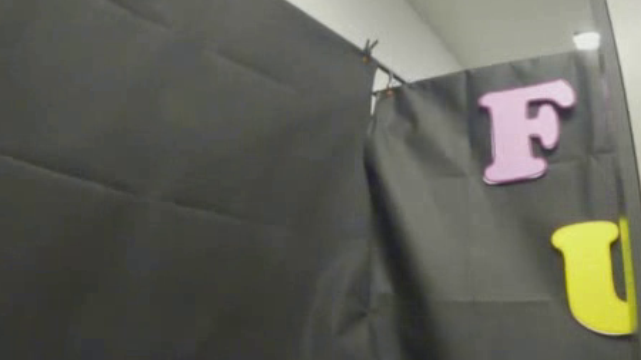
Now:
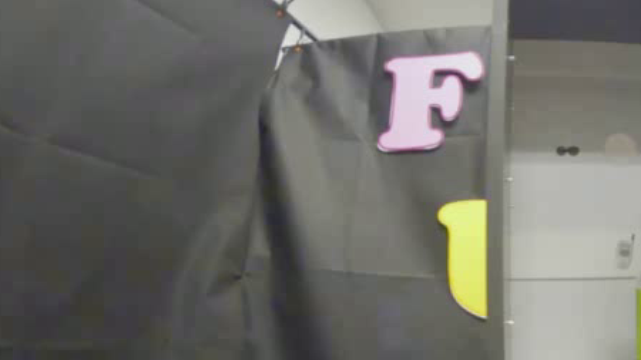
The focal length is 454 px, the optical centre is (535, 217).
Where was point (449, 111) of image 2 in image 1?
[548, 139]
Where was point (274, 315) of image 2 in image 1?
[401, 346]
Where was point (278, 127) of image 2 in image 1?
[384, 169]
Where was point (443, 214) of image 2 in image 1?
[557, 238]
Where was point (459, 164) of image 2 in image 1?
[567, 189]
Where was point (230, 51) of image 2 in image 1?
[325, 100]
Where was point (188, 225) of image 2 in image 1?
[309, 267]
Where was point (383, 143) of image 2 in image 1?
[489, 176]
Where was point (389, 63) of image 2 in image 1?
[483, 98]
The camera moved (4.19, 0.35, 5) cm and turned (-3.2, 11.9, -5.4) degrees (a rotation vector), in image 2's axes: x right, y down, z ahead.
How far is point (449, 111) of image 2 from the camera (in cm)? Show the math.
Match in image 1: (548, 139)
Lens distortion: too large to triangulate
Depth ≈ 120.8 cm
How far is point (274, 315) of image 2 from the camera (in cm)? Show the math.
Match in image 1: (401, 346)
Lens distortion: too large to triangulate
Depth ≈ 92.3 cm
